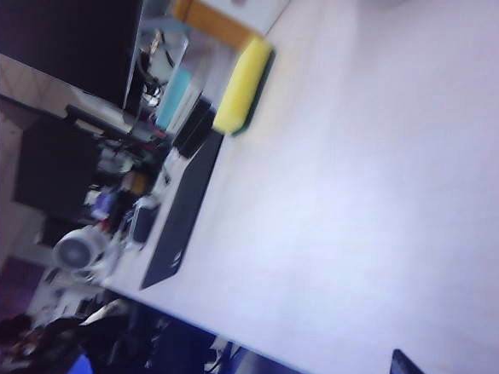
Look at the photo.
[request] Moving forward 20 centimetres along where it's aimed, does the hand stay short of the sponge seen at (240, 91)?
[reply] yes
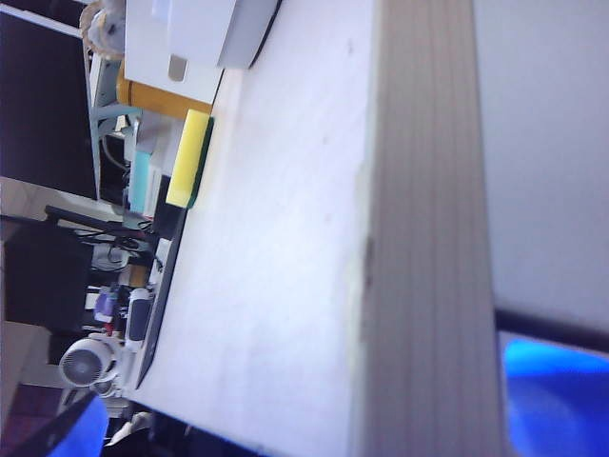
[request] Moving forward 60 centimetres along where it's aimed, does the hand stay short of the sponge?
[reply] no
